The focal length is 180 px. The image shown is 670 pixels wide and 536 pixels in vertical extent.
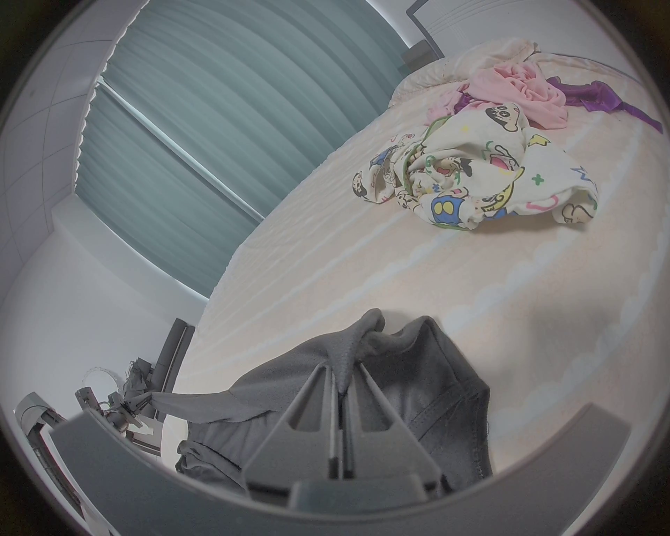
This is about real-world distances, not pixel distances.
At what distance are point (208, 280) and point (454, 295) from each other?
2.525 meters

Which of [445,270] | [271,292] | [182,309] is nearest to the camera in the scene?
[445,270]

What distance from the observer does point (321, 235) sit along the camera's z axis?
14.11 inches

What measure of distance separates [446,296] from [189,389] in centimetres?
76.8

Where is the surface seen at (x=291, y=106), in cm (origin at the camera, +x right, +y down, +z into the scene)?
(-29.7, -113.2, 98.6)

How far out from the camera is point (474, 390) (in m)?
0.074

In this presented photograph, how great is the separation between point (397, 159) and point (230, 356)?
1.562 ft

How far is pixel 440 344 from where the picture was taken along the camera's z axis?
0.107 meters

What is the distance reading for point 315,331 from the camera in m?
0.210

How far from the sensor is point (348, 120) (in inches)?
42.42

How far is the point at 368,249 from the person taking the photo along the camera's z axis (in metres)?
0.229

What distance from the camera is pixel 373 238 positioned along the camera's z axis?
0.235m

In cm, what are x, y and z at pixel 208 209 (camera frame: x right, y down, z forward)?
(-117.9, -54.9, 143.5)

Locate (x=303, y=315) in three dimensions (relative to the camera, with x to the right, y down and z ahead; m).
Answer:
(-0.043, 0.066, 0.246)

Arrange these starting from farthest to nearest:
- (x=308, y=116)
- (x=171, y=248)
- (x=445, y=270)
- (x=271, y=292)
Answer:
(x=171, y=248)
(x=308, y=116)
(x=271, y=292)
(x=445, y=270)

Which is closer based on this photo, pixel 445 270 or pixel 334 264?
pixel 445 270

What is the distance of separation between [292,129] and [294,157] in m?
0.207

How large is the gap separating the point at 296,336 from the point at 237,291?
1.526 feet

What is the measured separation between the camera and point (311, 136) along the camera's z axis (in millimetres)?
1140

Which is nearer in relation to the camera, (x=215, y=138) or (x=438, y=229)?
(x=438, y=229)

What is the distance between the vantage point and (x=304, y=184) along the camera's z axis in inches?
35.34

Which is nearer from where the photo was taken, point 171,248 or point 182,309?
point 171,248

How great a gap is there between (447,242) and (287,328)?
0.761 feet
